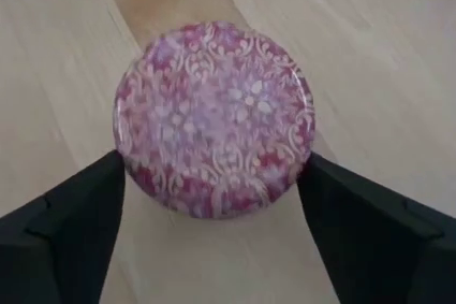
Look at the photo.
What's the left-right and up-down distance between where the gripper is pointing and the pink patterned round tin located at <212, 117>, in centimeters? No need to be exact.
0 centimeters left; 2 centimeters up

